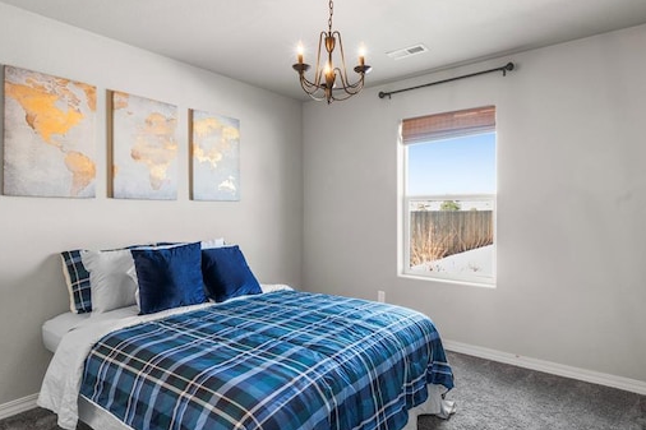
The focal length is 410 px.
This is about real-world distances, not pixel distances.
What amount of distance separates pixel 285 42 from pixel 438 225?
2.14m

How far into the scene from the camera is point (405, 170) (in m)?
4.17

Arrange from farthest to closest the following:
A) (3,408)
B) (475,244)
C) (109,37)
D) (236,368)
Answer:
(475,244)
(109,37)
(3,408)
(236,368)

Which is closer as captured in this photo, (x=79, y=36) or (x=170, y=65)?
(x=79, y=36)

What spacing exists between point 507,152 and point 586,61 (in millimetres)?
841

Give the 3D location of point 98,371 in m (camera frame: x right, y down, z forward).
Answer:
(-1.11, 0.78, 2.08)

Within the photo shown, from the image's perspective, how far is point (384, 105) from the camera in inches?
164

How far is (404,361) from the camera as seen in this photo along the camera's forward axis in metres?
2.20

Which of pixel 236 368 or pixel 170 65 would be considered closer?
pixel 236 368

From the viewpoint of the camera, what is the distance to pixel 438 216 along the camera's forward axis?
3963mm

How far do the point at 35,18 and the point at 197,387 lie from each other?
8.72 ft

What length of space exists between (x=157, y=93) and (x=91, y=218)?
116 centimetres

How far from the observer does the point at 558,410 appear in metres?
2.59

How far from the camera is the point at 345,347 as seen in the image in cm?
200

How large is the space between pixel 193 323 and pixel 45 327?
3.66 feet

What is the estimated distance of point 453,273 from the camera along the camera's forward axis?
3.86 metres

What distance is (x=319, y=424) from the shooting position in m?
1.61

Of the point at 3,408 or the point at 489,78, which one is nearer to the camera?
the point at 3,408

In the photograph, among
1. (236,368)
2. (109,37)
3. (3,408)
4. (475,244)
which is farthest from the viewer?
(475,244)

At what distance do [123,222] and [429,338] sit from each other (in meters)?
2.41

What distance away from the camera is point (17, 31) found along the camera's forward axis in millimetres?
2694

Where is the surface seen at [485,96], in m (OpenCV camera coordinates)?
(1.40, -1.02, 3.54)

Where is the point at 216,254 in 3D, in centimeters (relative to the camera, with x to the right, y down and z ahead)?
(-79, 30, 312)
